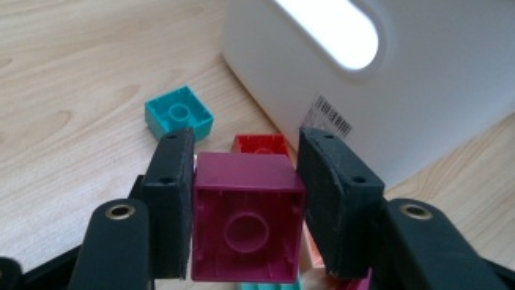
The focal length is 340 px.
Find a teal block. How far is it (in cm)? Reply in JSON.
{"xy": [177, 111], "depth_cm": 21.7}
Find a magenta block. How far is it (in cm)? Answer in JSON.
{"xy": [255, 237], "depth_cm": 8.5}
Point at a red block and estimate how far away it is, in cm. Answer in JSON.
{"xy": [265, 144], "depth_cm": 21.3}
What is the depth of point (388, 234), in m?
0.064
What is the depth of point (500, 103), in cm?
13.3
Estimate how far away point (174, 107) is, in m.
0.215
